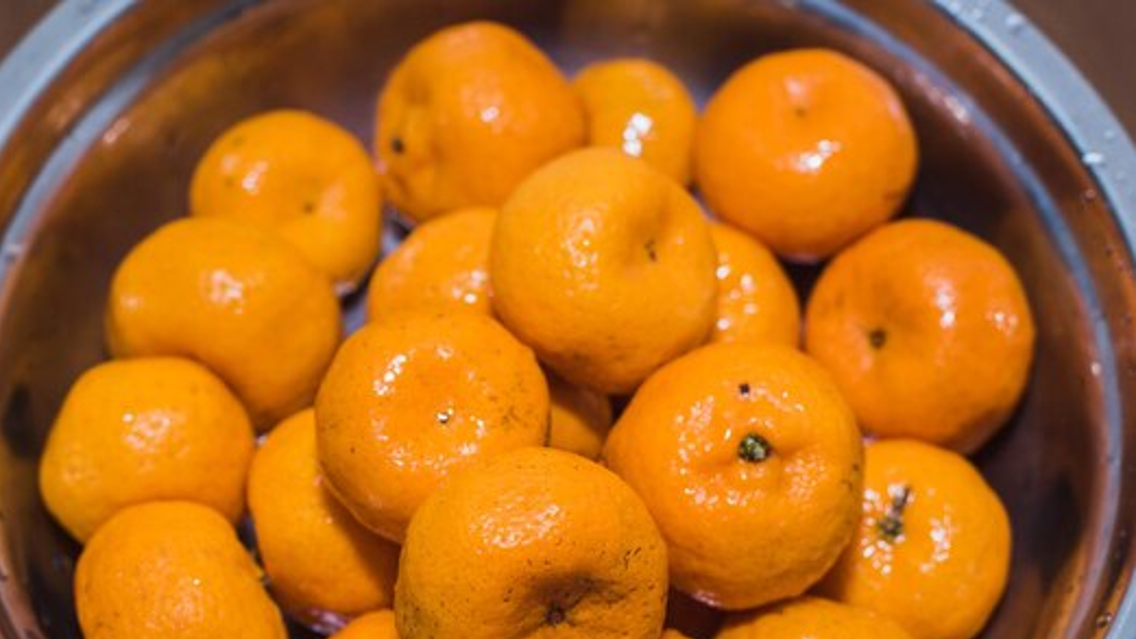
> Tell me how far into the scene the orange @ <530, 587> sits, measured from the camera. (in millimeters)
approx. 409 mm
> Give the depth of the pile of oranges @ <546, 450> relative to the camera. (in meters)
approx. 0.426 m
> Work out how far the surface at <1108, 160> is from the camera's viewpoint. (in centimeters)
approx. 48.4 cm
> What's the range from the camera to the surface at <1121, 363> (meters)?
approx. 0.484 m
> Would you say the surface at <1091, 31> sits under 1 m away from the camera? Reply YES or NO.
YES
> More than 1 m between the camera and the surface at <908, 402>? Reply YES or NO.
NO
